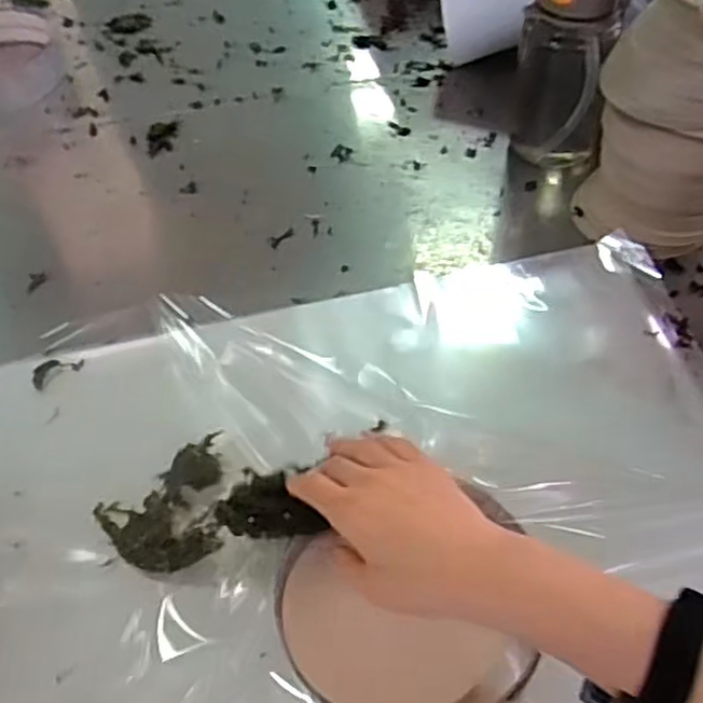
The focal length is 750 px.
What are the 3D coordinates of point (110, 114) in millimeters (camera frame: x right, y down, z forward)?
(-291, -285, 937)

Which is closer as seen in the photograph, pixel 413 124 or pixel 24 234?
pixel 24 234

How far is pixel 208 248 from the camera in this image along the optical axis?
0.779 m

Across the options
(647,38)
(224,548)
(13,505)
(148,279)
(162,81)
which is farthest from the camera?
(162,81)

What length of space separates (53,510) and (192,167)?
43.8 cm

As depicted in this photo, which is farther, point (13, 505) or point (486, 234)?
point (486, 234)

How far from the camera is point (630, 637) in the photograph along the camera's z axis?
13.80 inches

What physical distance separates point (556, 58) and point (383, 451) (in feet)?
1.613

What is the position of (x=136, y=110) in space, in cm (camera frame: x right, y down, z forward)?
(-26.1, -29.1, 94.0)

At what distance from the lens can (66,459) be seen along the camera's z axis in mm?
611

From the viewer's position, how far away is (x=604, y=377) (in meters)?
0.635

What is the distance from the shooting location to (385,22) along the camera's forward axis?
1.052 meters

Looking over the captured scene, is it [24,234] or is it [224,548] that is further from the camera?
[24,234]

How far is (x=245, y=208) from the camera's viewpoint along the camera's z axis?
2.689 ft

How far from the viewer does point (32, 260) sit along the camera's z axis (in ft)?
2.535

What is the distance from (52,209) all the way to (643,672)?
72.4 cm

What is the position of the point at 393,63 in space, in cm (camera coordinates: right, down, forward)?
(5.4, -37.1, 99.1)

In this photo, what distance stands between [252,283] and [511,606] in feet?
1.478

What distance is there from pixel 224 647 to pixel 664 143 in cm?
57.5

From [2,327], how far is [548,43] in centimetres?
59.5

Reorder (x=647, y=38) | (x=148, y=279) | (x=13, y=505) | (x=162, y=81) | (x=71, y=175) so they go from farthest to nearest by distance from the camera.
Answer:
(x=162, y=81) > (x=71, y=175) > (x=148, y=279) > (x=647, y=38) > (x=13, y=505)

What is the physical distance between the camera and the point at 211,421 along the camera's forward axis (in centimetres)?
63.2

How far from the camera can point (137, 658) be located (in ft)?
1.620
